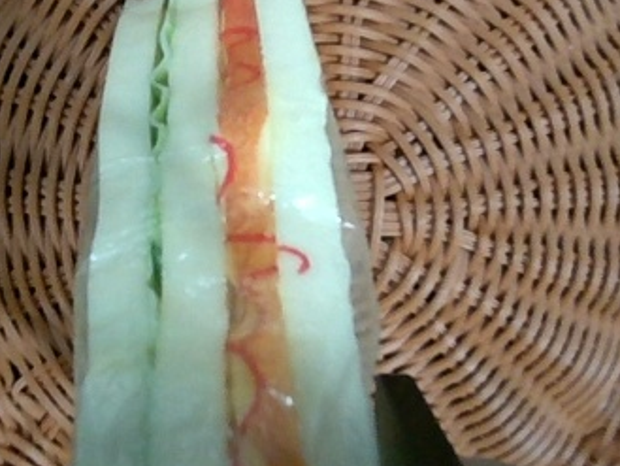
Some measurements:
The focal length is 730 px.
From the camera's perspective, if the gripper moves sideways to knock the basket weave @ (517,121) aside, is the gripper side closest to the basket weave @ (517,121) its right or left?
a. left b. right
b
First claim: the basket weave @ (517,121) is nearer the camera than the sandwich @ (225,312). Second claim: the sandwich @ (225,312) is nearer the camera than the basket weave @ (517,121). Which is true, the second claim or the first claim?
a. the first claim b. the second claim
b
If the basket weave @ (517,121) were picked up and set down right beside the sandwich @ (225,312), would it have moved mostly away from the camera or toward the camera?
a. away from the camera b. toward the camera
b
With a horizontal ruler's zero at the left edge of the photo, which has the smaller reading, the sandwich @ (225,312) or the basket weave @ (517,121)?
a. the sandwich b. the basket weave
a
